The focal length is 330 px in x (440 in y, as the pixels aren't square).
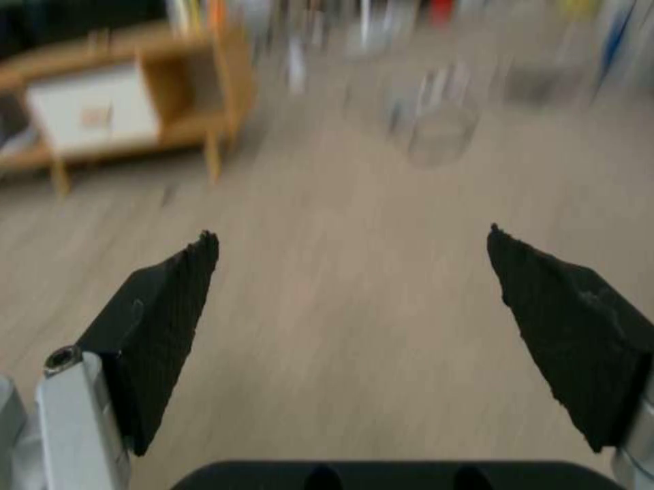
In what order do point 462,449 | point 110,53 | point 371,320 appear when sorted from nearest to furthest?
point 462,449
point 371,320
point 110,53

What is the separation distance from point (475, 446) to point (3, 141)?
6.066 ft

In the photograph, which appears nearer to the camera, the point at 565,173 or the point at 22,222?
the point at 565,173

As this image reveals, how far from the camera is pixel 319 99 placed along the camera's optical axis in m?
1.612

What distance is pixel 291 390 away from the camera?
0.606 metres

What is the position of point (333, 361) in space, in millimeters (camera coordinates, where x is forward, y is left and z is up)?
(634, -8, -172)

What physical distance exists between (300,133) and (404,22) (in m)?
1.410

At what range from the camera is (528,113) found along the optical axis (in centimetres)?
114.2

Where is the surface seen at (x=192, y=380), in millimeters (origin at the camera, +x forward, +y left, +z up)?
(659, 274, -210)

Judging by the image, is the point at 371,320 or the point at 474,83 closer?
the point at 371,320

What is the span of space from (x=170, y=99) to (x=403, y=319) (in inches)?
42.54

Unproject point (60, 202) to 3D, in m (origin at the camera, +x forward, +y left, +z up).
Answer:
(1.358, 1.114, 0.119)

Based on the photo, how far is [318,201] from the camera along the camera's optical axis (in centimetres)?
101.6

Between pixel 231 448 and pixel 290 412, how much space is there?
107 mm

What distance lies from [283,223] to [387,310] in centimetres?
40.9

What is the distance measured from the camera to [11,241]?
1211 millimetres

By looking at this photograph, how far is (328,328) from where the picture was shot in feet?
2.256

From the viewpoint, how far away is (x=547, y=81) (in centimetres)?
128.7

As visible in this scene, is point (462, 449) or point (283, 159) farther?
point (283, 159)

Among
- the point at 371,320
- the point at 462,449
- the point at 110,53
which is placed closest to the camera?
the point at 462,449

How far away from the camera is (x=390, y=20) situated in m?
2.321

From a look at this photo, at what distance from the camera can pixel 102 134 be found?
3.978 ft

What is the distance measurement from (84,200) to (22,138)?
12.45 inches
